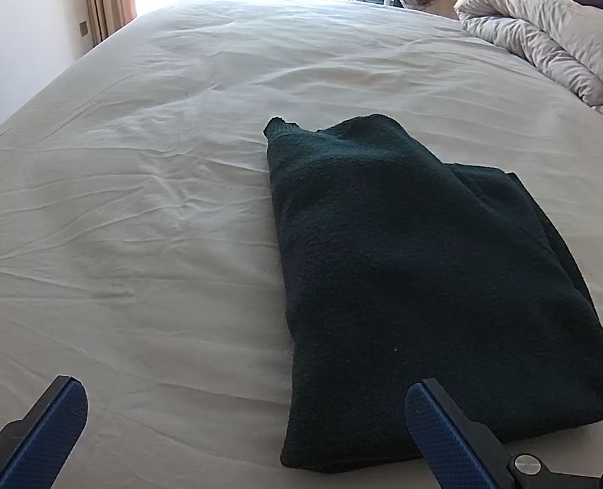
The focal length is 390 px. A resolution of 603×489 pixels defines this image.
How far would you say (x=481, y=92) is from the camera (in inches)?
19.62

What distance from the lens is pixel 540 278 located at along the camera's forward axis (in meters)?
0.21

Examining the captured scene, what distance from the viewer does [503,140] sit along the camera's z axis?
38.4 cm

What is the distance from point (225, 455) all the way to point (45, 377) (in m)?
0.10

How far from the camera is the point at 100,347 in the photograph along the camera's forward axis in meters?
0.17

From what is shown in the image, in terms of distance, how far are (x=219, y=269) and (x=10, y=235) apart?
15.1 cm

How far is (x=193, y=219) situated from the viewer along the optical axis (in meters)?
0.24

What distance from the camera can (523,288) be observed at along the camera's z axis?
0.20m

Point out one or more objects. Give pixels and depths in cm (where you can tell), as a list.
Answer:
- rolled duvet (585, 46)
- white bed (105, 216): 23.0 cm
- dark green fleece garment (415, 273): 19.6 cm

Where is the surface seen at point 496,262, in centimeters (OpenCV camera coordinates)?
(11.5, 0.9, 21.0)

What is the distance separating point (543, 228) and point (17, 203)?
38.5cm

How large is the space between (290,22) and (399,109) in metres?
0.43

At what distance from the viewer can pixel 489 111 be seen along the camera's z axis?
441 mm

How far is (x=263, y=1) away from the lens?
931 mm

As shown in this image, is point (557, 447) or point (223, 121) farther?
point (223, 121)

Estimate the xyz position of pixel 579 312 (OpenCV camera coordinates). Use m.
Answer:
(0.168, 0.036, 0.188)

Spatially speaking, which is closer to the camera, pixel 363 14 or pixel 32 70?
pixel 363 14
